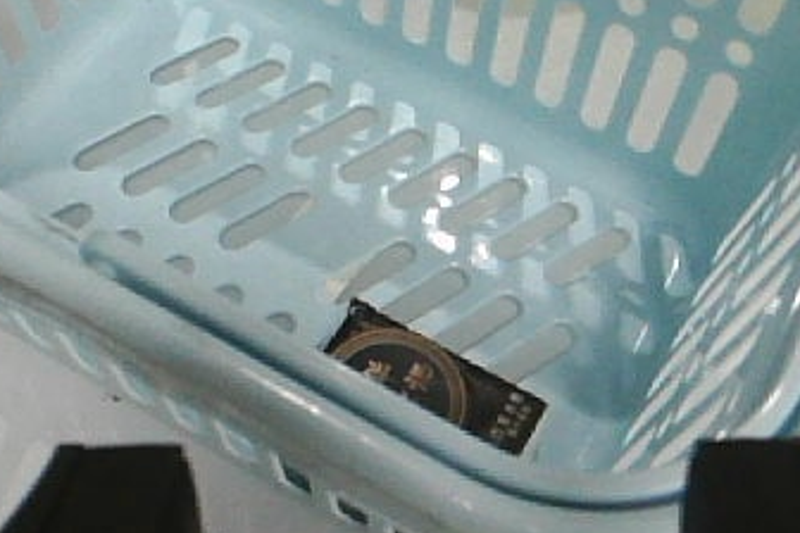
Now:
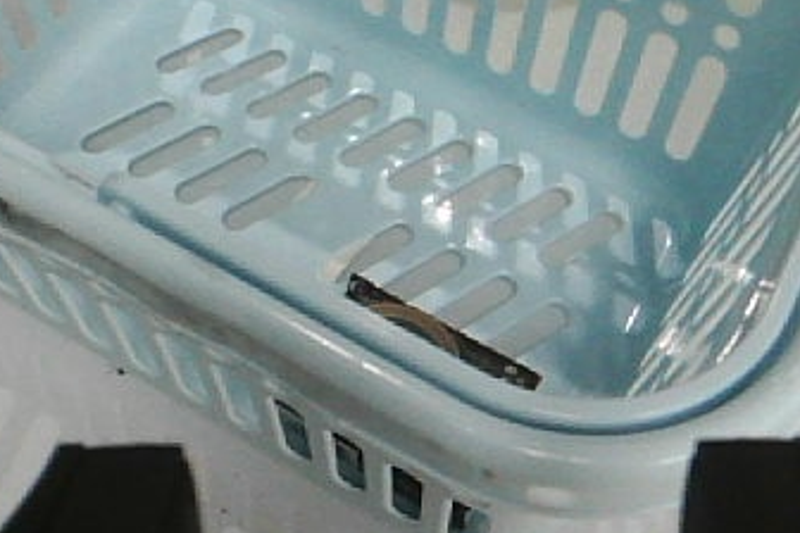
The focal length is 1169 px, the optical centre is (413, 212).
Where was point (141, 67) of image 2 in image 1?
[135, 79]
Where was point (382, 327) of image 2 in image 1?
[379, 397]
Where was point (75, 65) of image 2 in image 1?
[67, 77]
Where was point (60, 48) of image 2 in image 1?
[52, 61]
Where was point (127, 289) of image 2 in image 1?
[112, 353]
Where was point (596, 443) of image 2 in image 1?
[605, 524]
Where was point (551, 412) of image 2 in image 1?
[557, 490]
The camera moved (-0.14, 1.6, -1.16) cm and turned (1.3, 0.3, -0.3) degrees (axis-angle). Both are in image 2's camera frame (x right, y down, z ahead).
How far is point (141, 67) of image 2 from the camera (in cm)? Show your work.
In image 1: (135, 79)
Lens distortion: small
Without the rotation = (135, 79) rotated by (-1.3, -0.3, 0.3) degrees = (130, 104)
Disparity in y = 104 - 67 = 37 px
Pixels from centre = 104 - 212 = -108 px
Depth = (focal length · move down - pixels from centre · move ahead) / disparity = (1169 · 1.6 - (-108) · (-1.16)) / 37 = (1870.4 - 125.28) / 37 = 1745.12 / 37 = 47.2 cm
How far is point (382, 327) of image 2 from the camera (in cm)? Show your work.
In image 1: (379, 397)
Lens distortion: small
Without the rotation = (379, 397) rotated by (-1.3, -0.3, 0.3) degrees = (372, 424)
Disparity in y = 424 - 327 = 97 px
Pixels from centre = 424 - 212 = 212 px
Depth = (focal length · move down - pixels from centre · move ahead) / disparity = (1169 · 1.6 - 212 · (-1.16)) / 97 = (1870.4 - (-245.92)) / 97 = 2116.32 / 97 = 21.8 cm
